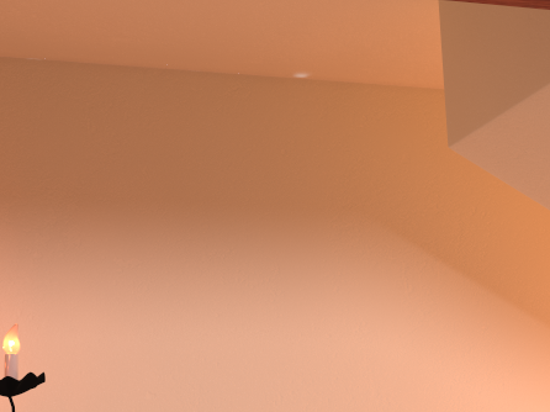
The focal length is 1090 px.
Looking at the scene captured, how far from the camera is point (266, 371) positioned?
271 cm

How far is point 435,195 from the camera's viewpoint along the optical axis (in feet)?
9.84

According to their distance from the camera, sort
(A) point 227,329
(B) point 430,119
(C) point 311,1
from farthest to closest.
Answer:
(B) point 430,119 → (A) point 227,329 → (C) point 311,1

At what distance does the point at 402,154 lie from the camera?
3007 mm

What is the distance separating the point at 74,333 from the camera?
258 centimetres

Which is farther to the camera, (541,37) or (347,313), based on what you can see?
(347,313)

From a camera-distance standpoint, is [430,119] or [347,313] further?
[430,119]

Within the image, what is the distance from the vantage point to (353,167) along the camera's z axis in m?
2.95

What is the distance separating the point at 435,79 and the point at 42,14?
1096 mm

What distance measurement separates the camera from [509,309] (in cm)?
297

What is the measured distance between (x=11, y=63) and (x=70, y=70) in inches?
5.9

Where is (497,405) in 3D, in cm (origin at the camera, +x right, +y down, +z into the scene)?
(58, 52, 289)

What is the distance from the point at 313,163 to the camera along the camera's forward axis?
292 centimetres

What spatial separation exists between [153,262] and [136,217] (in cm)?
12

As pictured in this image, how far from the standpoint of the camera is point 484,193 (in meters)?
3.05

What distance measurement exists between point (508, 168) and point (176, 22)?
2.73ft

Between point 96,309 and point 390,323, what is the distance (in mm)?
767

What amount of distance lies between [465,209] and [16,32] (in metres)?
1.27

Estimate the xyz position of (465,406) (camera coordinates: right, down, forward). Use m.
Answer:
(0.49, 0.52, 2.86)

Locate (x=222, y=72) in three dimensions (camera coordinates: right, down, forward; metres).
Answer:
(-0.14, -0.35, 2.91)

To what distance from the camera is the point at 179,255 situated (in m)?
2.72

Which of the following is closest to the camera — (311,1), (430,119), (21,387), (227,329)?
(21,387)

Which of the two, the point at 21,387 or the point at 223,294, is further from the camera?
the point at 223,294
